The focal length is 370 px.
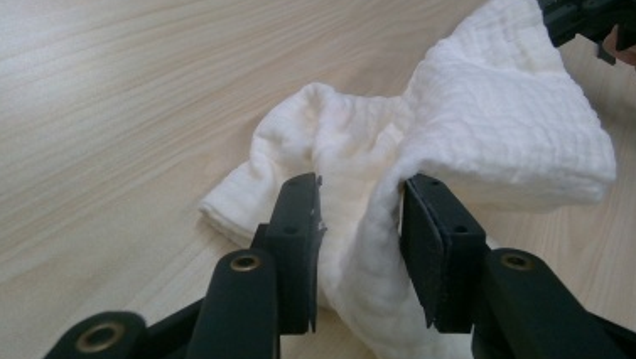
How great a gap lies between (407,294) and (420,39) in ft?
0.869

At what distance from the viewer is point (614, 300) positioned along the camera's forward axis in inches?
7.73

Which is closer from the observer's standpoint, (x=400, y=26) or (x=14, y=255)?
(x=14, y=255)

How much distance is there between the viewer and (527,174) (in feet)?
0.400

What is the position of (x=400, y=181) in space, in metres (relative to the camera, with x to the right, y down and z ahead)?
(0.025, 0.001, 0.111)

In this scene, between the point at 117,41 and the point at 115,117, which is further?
the point at 117,41

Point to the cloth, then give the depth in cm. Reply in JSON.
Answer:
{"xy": [441, 137], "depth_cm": 12.3}

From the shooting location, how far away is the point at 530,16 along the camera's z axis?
7.07 inches

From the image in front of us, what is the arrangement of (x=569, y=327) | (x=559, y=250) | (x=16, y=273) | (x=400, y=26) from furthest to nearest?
(x=400, y=26) → (x=559, y=250) → (x=16, y=273) → (x=569, y=327)

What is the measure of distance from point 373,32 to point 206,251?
0.228 metres

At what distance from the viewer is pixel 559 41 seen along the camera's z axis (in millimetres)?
226

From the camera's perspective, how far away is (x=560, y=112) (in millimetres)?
144

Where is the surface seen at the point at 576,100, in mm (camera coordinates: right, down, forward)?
(111, -34, 154)

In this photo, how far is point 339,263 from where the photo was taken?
130mm

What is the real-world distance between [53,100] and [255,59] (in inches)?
4.50

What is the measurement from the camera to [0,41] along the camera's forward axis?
0.196 metres

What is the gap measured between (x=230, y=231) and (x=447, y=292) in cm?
10.5

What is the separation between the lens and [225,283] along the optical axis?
0.213ft
